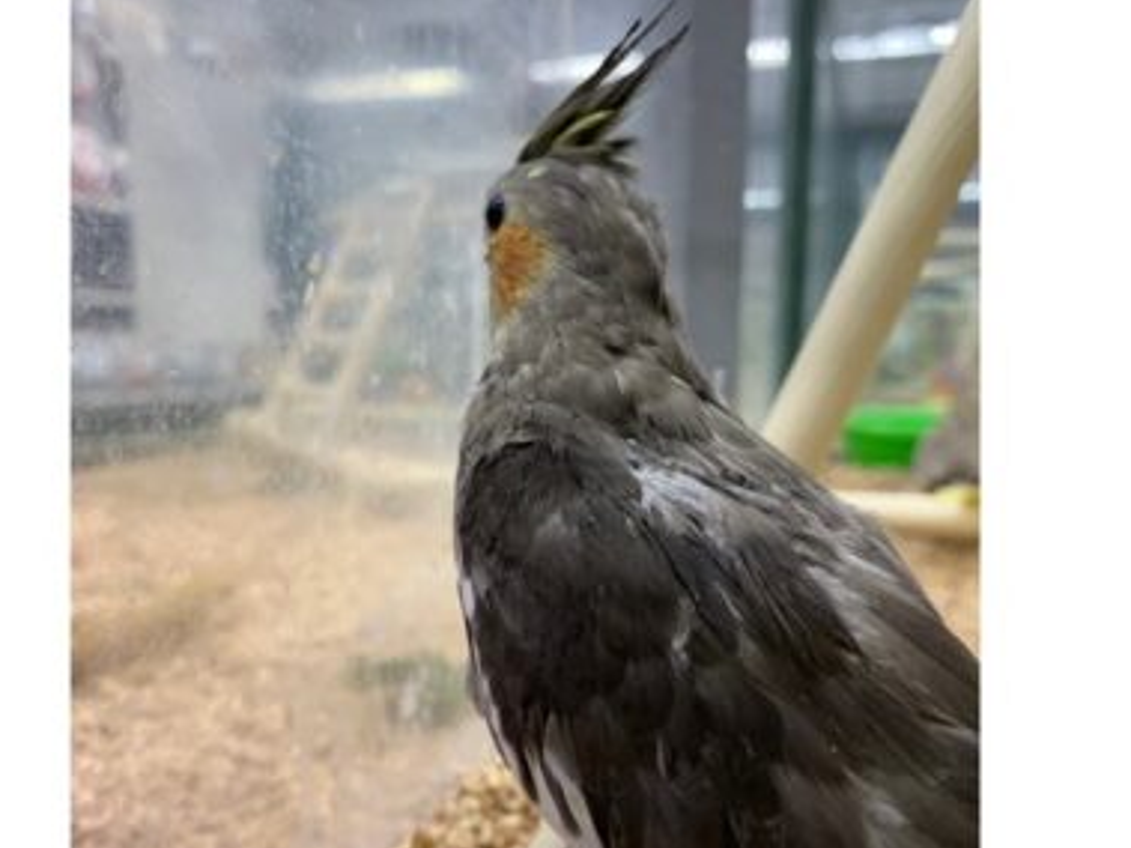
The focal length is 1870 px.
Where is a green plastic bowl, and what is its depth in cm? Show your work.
Location: (887, 434)
Edge pixels: (846, 446), (944, 413)
Size in the image = sqrt((944 - 846)^2 + (446 - 413)^2) = 103 px
Actual size: about 7.0 cm
Distance = focal length * actual size / size in the image = 1870 * 7.0 / 103 = 127.1 cm
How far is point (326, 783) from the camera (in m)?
1.196
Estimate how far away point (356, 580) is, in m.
1.224
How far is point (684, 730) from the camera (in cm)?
76.4
